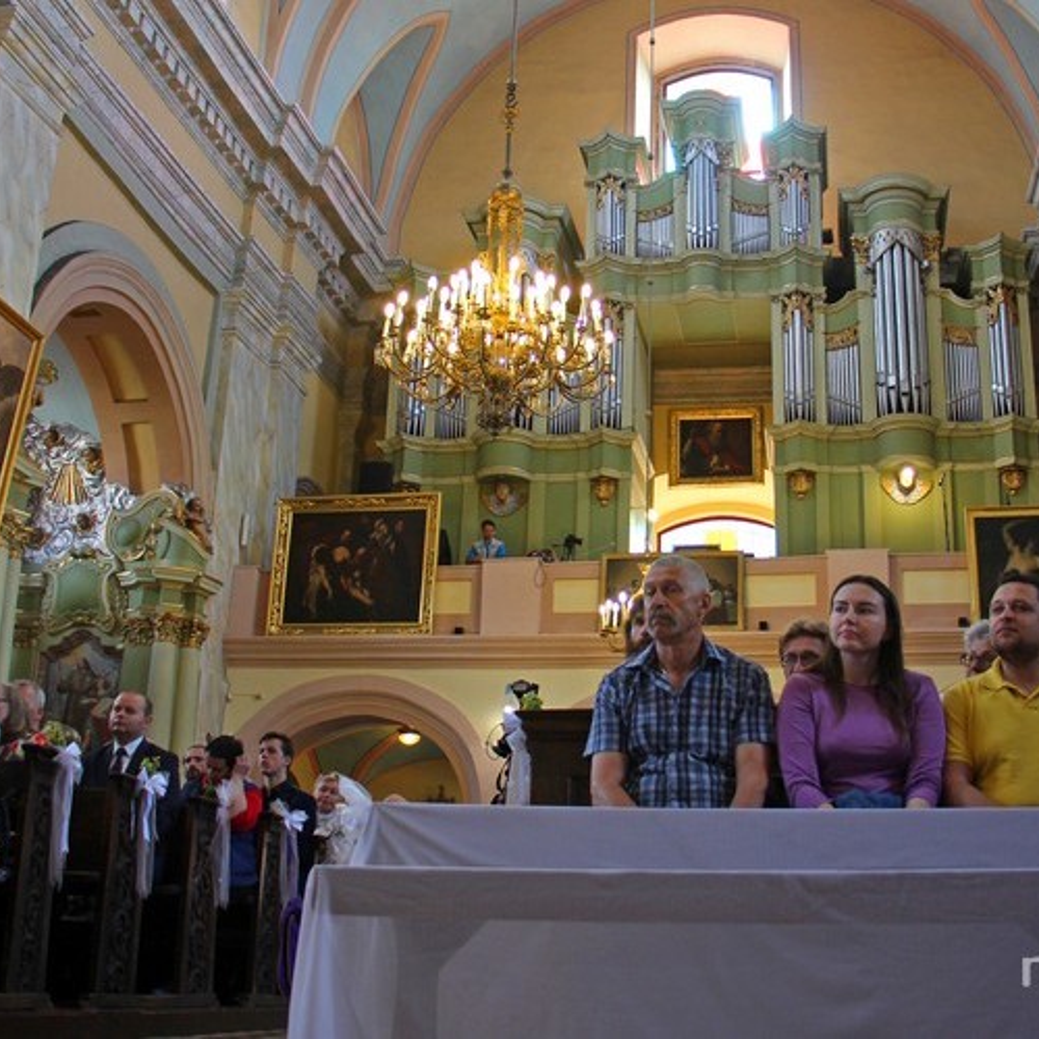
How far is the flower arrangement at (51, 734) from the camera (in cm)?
871.1
